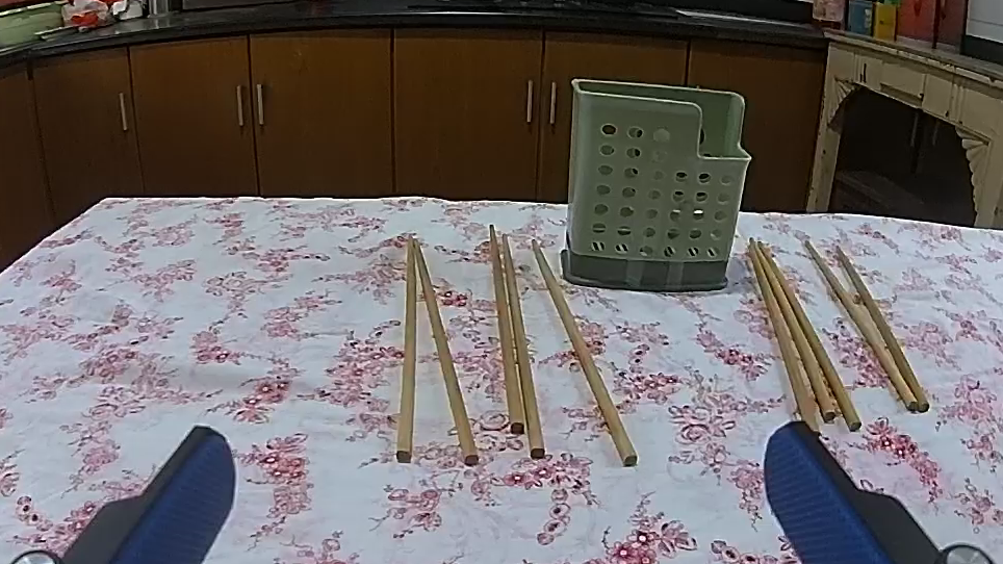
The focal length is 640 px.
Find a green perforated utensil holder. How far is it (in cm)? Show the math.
Pixel: (659, 160)
Edge pixels: (569, 182), (742, 190)
Apparent size = √((742 - 569)² + (190 - 182)²) = 173 px
Real size ≈ 12.9 cm
Distance from the camera = focal length × real size / apparent size = 640 × 12.9 / 173 = 47.7 cm
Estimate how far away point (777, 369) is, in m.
0.378
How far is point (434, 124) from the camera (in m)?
1.620
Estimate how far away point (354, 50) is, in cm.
153.3
